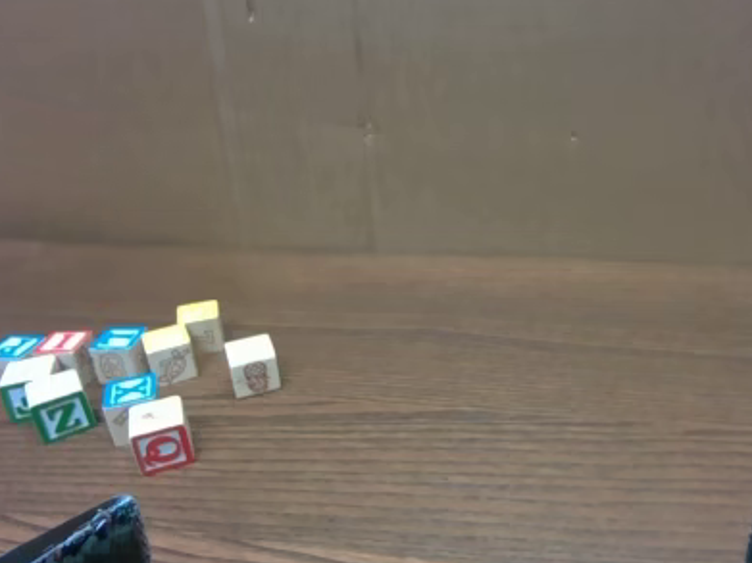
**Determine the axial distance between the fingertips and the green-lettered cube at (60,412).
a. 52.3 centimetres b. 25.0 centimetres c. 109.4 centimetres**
b

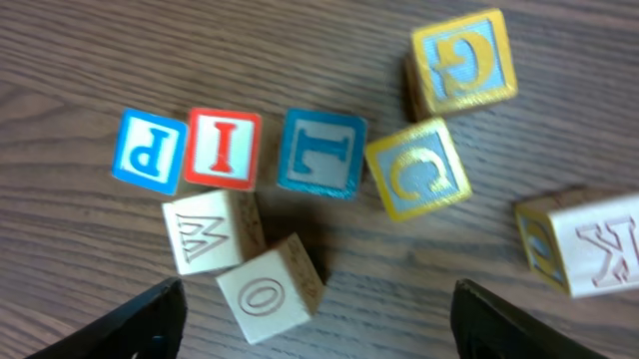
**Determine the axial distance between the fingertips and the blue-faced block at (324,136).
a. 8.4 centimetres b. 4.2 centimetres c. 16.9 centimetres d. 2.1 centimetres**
b

